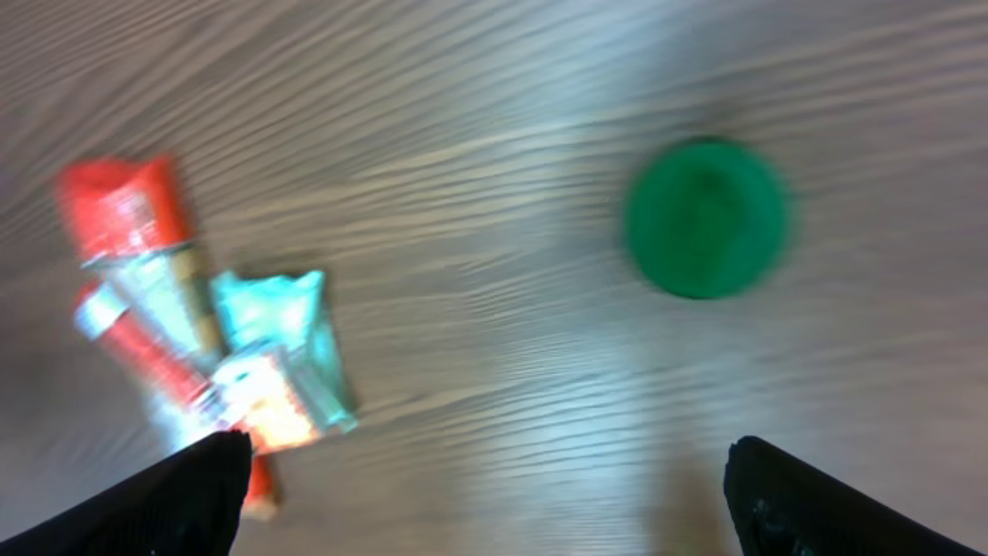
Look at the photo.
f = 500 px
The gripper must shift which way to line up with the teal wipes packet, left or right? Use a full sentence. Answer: Aligning the TCP with the teal wipes packet requires a shift to the left.
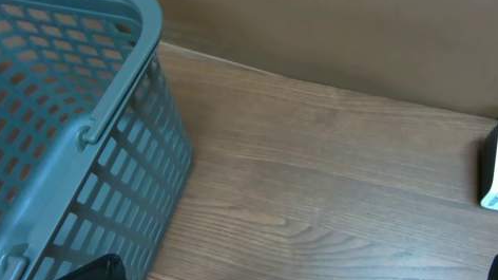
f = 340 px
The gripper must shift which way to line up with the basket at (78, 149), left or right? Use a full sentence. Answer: Aligning the TCP with the basket requires a shift to the left.
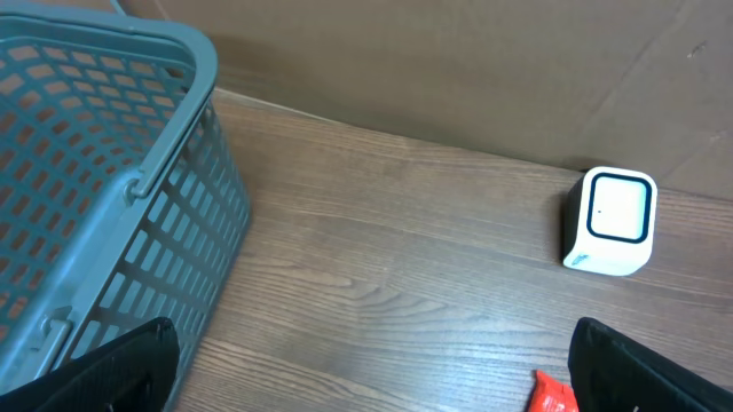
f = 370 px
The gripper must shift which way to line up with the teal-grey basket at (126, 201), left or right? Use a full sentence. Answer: Aligning the TCP with the teal-grey basket requires a shift to the left.
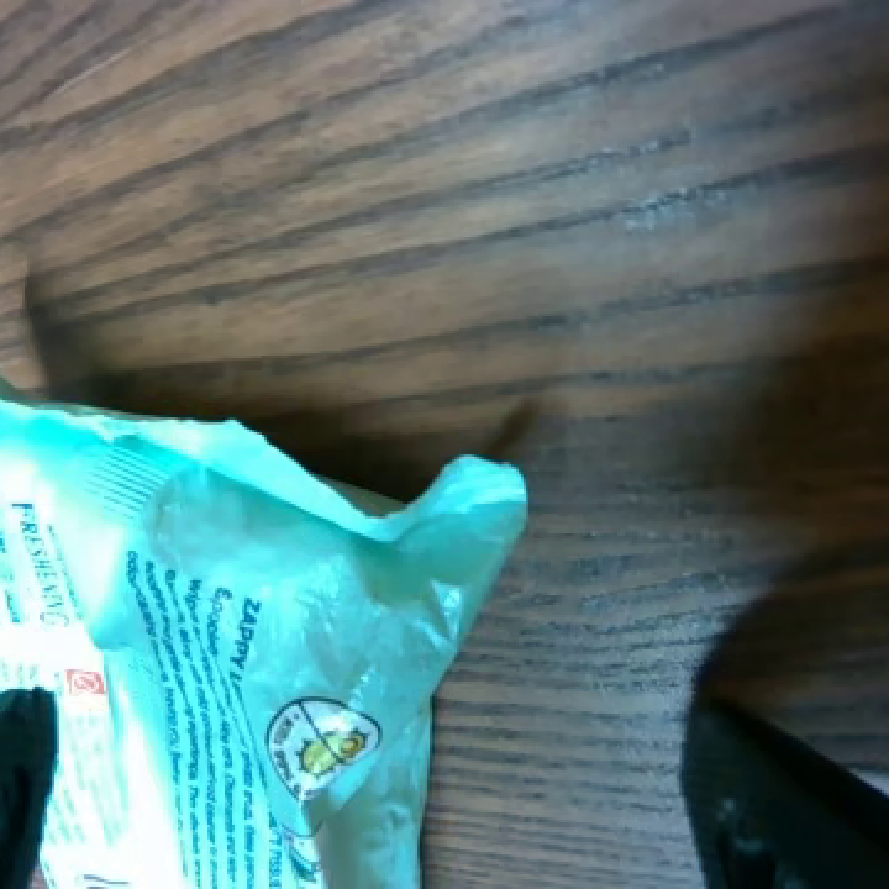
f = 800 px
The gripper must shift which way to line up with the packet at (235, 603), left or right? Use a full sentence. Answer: Aligning the TCP with the packet at (235, 603) requires a shift to the left.
